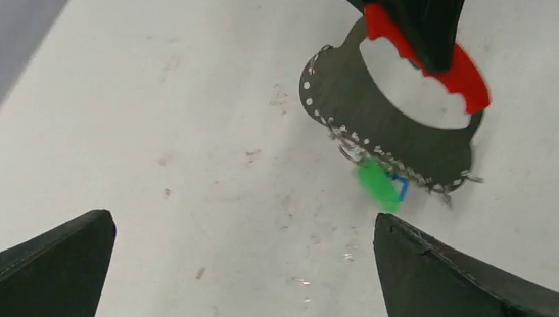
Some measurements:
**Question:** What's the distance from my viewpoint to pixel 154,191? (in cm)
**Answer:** 46 cm

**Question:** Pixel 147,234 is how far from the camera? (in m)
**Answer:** 0.44 m

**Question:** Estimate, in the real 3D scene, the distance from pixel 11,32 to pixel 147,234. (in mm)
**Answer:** 375 mm

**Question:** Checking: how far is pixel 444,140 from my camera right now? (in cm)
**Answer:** 30 cm

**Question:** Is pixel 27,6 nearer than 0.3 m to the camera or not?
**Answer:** No

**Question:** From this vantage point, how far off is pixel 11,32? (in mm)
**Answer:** 590 mm

